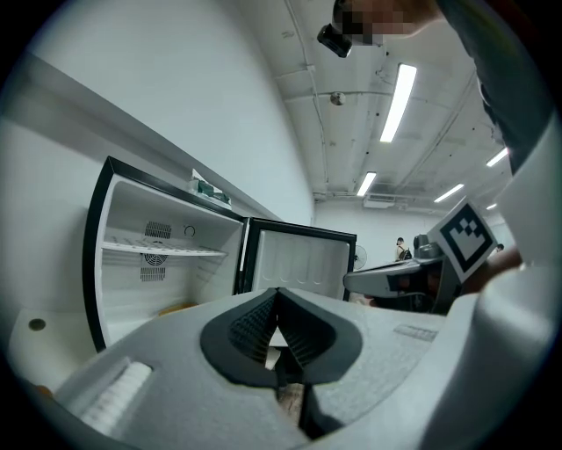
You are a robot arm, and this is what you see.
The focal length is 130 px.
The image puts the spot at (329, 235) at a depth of 18.7 inches.
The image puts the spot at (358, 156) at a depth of 105.8 inches.
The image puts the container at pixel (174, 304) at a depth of 15.2 inches.
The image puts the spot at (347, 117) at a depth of 70.4 inches.
